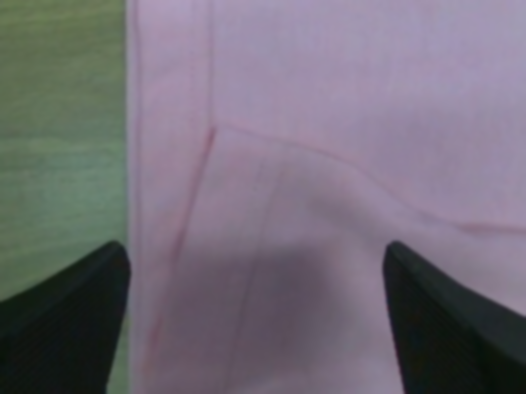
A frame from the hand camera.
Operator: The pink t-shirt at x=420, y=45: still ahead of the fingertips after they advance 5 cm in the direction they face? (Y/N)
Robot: Y.
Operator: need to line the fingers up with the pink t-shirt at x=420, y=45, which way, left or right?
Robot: Right!
